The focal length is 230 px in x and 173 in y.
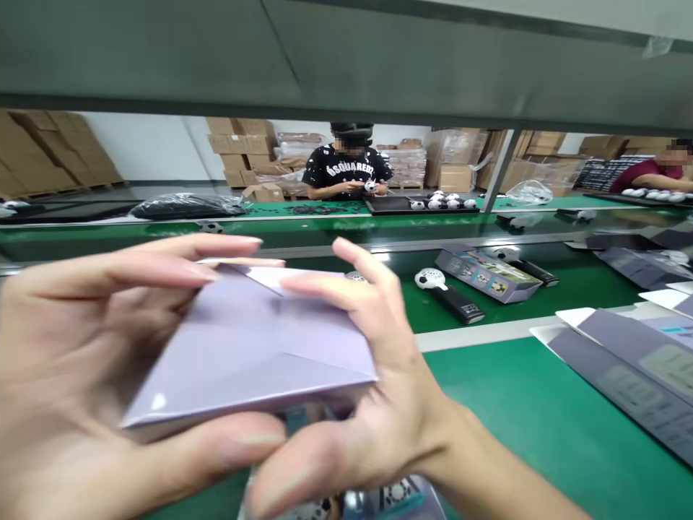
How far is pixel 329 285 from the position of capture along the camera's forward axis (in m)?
0.096

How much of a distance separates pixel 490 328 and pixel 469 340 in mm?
53

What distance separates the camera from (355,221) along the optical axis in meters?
1.365

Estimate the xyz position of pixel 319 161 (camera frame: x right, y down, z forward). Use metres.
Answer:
(-0.142, -0.713, 1.251)

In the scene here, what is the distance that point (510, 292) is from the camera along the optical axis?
0.394 meters

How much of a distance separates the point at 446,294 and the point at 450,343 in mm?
113

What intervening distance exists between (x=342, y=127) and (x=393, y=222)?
0.603 meters

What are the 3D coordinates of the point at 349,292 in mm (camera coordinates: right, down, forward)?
(2, 18, 94)

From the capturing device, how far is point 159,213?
103.7 centimetres

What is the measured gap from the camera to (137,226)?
41.70 inches

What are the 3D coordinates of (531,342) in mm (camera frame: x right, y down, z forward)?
(301, 181, 329)

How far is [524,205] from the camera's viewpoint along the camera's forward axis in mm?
1215

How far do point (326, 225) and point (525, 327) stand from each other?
1.306m

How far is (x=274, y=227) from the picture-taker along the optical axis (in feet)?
3.996

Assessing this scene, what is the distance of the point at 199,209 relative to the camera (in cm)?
105.2

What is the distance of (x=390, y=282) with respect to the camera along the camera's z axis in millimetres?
128
